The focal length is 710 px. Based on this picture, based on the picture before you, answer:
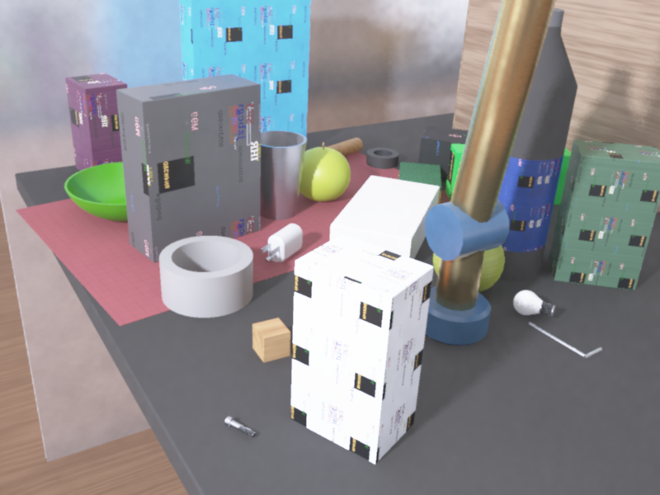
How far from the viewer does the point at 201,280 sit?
2.411ft

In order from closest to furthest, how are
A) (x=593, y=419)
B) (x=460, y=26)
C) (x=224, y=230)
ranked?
(x=593, y=419) < (x=224, y=230) < (x=460, y=26)

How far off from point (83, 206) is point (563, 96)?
603mm

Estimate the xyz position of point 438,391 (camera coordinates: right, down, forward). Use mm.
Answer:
(101, 135, 662)

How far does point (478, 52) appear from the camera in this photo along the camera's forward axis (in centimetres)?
124.4

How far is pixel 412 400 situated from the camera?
1.962ft

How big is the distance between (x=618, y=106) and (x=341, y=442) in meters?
0.730

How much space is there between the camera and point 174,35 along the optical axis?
4.219 feet

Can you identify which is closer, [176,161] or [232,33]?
[176,161]

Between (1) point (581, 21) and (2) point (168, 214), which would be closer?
(2) point (168, 214)

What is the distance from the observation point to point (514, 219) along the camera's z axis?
32.53 inches

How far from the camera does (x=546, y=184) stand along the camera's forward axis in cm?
81.0

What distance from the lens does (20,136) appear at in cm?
121.6

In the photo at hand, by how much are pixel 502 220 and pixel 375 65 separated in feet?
3.056

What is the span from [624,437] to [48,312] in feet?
3.628

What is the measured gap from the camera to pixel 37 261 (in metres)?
1.323

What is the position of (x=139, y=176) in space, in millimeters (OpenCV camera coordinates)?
(-223, -82, 826)

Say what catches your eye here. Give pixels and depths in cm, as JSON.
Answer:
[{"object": "block", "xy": [271, 340], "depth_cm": 68.2}, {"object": "bulb", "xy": [531, 304], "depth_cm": 77.6}, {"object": "box", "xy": [94, 119], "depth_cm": 103.8}]
